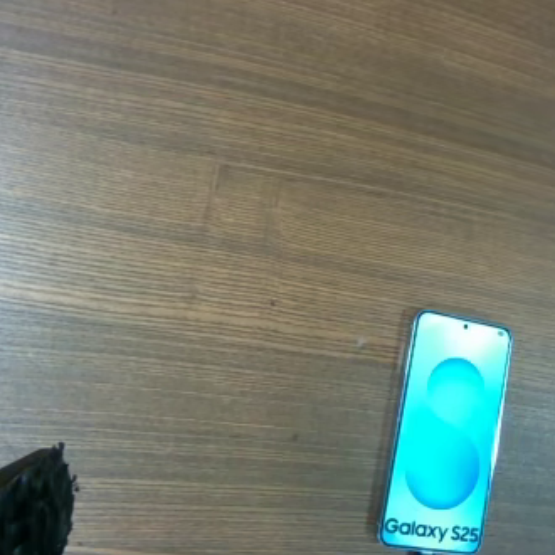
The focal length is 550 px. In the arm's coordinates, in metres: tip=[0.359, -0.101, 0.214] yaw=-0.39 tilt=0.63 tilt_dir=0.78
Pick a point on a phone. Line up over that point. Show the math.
Phone: pixel (448, 428)
Where the gripper would land: (225, 395)
Offset right in the picture: about 0.137 m
Offset up in the picture: about -0.021 m
Picture right, in the arm's axes = (cos(yaw), sin(yaw)) = (cos(-0.39), sin(-0.39)) = (0.925, -0.380)
Picture up, in the arm's axes = (-sin(yaw), cos(yaw)) = (0.380, 0.925)
Move = offset right * picture right + offset up * picture up = 0.137 * (0.925, -0.380) + (-0.021) * (0.380, 0.925) = (0.119, -0.071) m
New position = tip + move = (0.359, -0.101) + (0.119, -0.071) = (0.478, -0.172) m
Distance to move = sqrt(0.119^2 + (-0.071)^2) = 0.139 m
Already lined up (within 0.02 m)? 0.139 >= 0.02, so no
